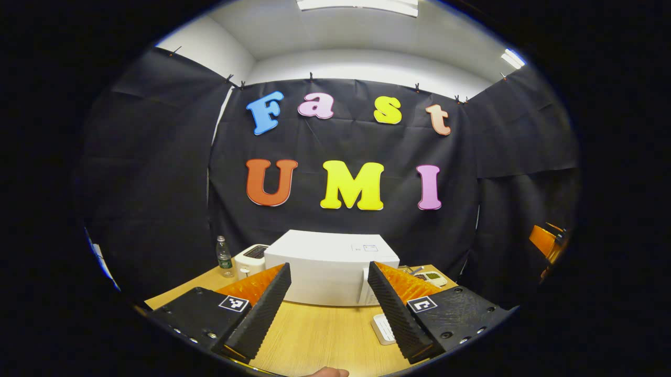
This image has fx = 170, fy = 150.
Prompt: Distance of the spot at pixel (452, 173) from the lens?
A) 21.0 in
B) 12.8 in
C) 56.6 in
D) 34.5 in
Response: D) 34.5 in

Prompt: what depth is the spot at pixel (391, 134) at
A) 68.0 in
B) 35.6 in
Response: B) 35.6 in

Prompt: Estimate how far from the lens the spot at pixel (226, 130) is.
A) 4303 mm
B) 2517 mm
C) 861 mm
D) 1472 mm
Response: C) 861 mm

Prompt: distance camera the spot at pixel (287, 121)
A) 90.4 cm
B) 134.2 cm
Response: A) 90.4 cm

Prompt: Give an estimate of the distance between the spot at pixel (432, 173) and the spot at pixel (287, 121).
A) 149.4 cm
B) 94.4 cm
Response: B) 94.4 cm

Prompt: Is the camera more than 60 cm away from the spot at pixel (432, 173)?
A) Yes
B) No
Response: A) Yes

